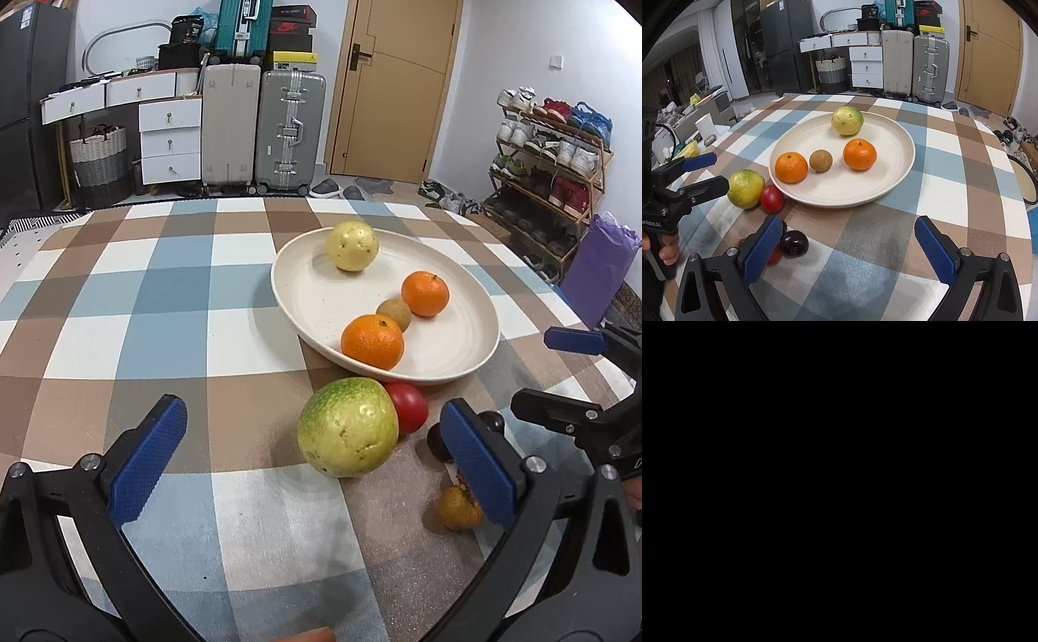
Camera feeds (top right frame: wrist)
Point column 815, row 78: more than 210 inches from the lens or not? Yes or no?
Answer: No.
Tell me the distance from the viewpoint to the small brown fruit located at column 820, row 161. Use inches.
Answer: Approximately 8.5 inches.
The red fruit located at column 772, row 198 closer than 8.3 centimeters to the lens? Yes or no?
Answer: No.
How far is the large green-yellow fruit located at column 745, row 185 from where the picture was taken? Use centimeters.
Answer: Approximately 17.1 centimeters.
